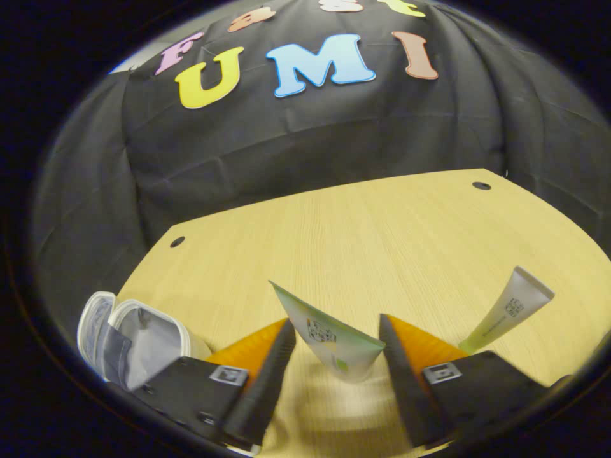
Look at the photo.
I wonder if the white-and-green tube at column 331, row 340 is further away from the camera than the wooden table at column 374, row 235. True or false? Answer: false
How far back from the lens is the point at column 235, row 350? No need to be exact. Say it as you would aloud. Answer: nine centimetres
Note to self: check how much farther the point at column 252, row 229 is from the camera than the point at column 202, row 338. No need to be exact. Say it as you would aloud. Answer: twenty-four centimetres
